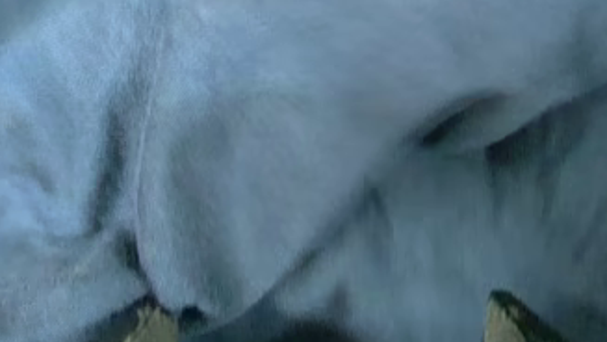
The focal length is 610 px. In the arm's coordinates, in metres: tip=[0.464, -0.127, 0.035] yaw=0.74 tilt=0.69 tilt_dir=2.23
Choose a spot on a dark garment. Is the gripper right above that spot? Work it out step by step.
Dark garment: pixel (316, 51)
Where the gripper would land: (323, 307)
Gap right in the picture ≈ -0.003 m
Gap up in the picture ≈ 0.047 m
Picture right, in the arm's axes = (cos(yaw), sin(yaw)) = (cos(0.74), sin(0.74)) = (0.738, 0.674)
Picture up, in the arm's axes = (-sin(yaw), cos(yaw)) = (-0.674, 0.738)
Move = gap right × picture right + gap up × picture up = -0.003 × (0.738, 0.674) + 0.047 × (-0.674, 0.738) = (-0.034, 0.033) m
New position = tip + move = (0.464, -0.127) + (-0.034, 0.033) = (0.430, -0.094) m
Distance to move = √((-0.034)² + 0.033²) = 0.047 m
Lined up (within 0.02 m)? 0.047 ≥ 0.02, so no
